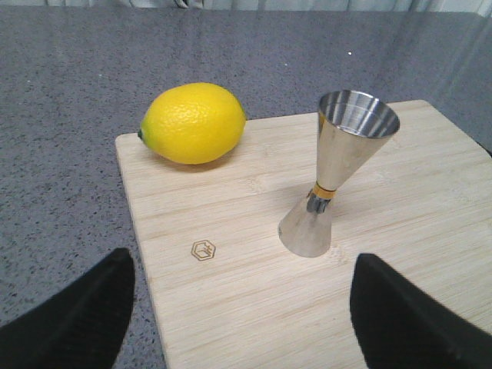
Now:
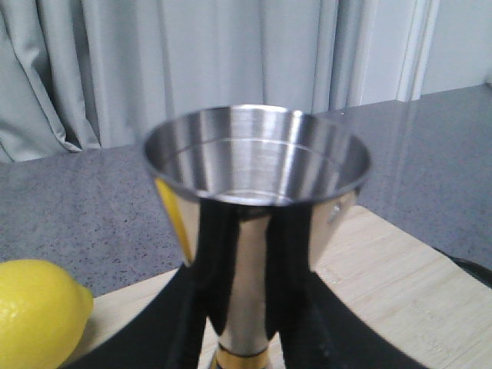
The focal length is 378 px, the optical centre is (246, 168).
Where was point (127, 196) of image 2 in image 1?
[233, 56]
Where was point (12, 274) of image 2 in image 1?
[213, 89]
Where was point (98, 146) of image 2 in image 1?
[201, 6]
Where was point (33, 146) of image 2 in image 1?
out of view
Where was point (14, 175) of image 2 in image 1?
[138, 19]
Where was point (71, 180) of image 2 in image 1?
[185, 32]
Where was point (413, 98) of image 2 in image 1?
[491, 14]
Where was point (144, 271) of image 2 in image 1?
[255, 114]
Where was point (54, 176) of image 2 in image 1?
[171, 26]
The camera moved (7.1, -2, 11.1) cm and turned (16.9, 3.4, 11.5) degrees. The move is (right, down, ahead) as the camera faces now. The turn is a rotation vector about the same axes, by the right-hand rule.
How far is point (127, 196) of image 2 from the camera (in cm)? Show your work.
Same point in image 1: (233, 56)
Lens distortion: small
Without the rotation = (233, 56) rotated by (-16.9, -3.4, -11.5) degrees = (201, 176)
Parallax in x = 201 - 127 = 74 px
Pixels from centre = 201 - 246 = -45 px
Depth = (focal length * move right - pixels from centre * move ahead) / parallax = (378 * 7.1 - (-45) * 11.1) / 74 = (2683.8 - (-499.5)) / 74 = 3183.3 / 74 = 43.0 cm
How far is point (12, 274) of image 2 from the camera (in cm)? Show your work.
Same point in image 1: (213, 89)
Lens distortion: small
Without the rotation = (213, 89) rotated by (-16.9, -3.4, -11.5) degrees = (187, 211)
Parallax in x = 187 - 12 = 175 px
Pixels from centre = 187 - 246 = -59 px
Depth = (focal length * move right - pixels from centre * move ahead) / parallax = (378 * 7.1 - (-59) * 11.1) / 175 = (2683.8 - (-654.9)) / 175 = 3338.7 / 175 = 19.1 cm
